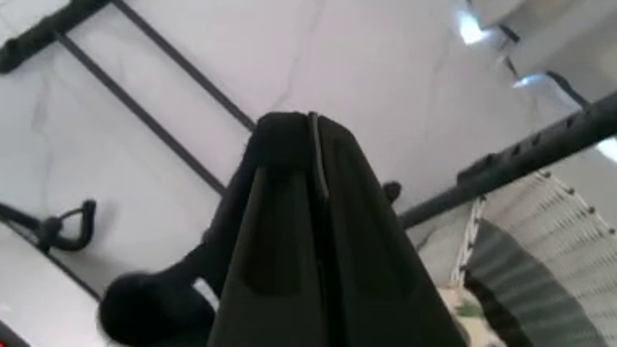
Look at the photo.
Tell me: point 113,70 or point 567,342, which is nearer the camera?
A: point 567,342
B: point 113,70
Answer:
A: point 567,342
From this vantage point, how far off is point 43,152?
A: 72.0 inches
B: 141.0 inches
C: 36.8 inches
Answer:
C: 36.8 inches
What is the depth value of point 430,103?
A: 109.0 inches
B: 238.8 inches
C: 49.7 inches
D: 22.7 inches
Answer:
C: 49.7 inches
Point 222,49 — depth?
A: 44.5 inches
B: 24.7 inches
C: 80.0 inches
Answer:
A: 44.5 inches
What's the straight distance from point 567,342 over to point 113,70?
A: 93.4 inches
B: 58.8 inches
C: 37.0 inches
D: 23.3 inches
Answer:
C: 37.0 inches
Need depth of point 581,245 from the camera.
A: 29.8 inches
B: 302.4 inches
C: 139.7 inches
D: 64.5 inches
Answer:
A: 29.8 inches
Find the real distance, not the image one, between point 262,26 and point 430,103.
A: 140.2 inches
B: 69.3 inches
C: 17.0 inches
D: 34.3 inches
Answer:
C: 17.0 inches
